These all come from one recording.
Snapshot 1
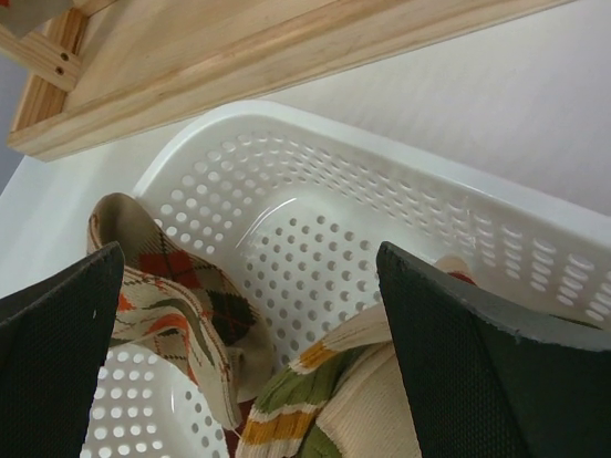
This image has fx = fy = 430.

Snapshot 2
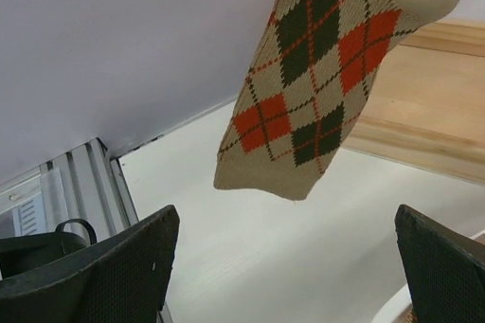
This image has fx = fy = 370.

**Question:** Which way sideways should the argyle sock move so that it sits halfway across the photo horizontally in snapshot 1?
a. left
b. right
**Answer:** b. right

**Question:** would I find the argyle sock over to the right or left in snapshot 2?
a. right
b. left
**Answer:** a. right

